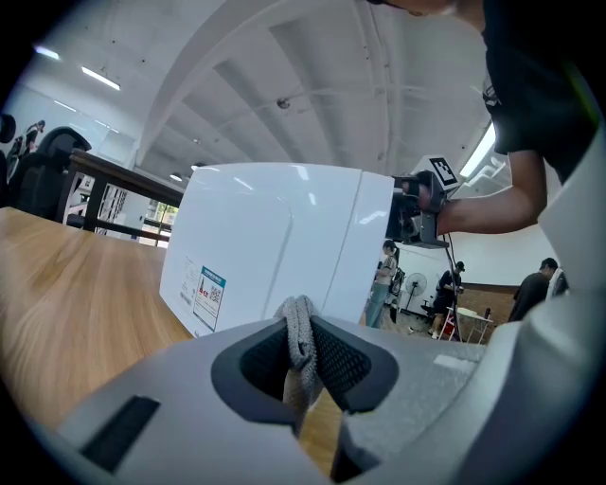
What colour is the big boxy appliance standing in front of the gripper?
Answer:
The big boxy appliance is white.
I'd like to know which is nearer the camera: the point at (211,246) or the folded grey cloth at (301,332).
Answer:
folded grey cloth at (301,332)
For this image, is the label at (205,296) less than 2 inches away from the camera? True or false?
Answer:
False.
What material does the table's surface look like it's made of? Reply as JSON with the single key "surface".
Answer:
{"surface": "wood"}
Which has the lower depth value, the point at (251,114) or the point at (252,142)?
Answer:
point at (251,114)
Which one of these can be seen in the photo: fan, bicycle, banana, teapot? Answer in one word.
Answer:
Fan
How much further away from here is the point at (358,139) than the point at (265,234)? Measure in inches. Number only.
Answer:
99.7
